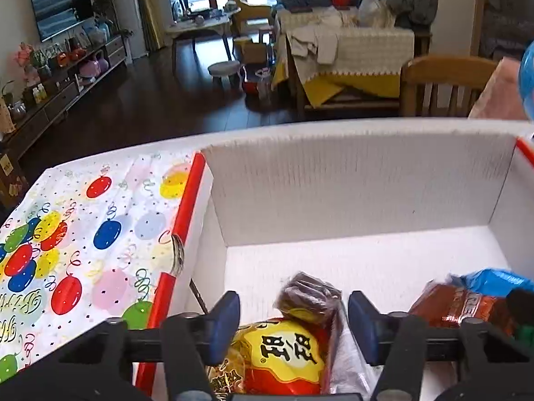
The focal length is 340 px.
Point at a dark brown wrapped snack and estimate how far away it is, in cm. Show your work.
Position in the image: (309, 299)
Edge pixels: (281, 288), (338, 313)
Size in the image = √((338 - 281)² + (313 - 288)²) = 62 px
Real size ≈ 3.8 cm
Distance = focal length × real size / size in the image = 340 × 3.8 / 62 = 20.8 cm
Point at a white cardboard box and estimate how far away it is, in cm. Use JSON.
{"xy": [356, 186], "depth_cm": 28.2}
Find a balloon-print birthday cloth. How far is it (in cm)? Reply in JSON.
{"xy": [71, 240], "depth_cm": 33.8}
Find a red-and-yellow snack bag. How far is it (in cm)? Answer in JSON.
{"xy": [279, 356], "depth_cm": 17.1}
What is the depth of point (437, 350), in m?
0.086
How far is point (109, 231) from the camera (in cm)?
34.5
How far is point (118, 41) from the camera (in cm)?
328.5
